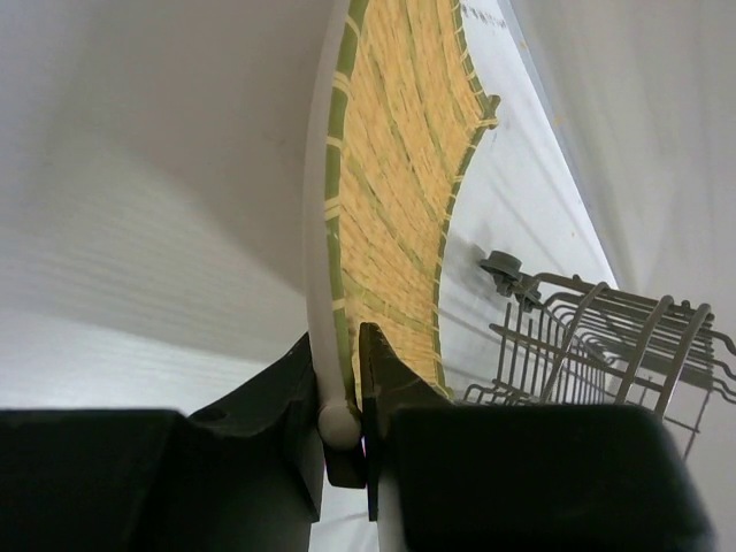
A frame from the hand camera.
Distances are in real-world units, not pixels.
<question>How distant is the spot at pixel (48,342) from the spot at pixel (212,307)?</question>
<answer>2.5 inches.</answer>
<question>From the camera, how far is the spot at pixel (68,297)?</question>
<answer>6.4 inches.</answer>
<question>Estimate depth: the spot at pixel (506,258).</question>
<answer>14.1 inches.</answer>
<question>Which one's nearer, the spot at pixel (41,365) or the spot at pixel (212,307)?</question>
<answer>The spot at pixel (41,365).</answer>
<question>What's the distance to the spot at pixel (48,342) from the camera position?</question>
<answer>6.4 inches.</answer>
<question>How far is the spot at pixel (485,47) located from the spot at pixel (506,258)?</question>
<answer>6.1 inches.</answer>
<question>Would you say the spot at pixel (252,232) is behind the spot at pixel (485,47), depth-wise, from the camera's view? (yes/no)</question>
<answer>No.</answer>
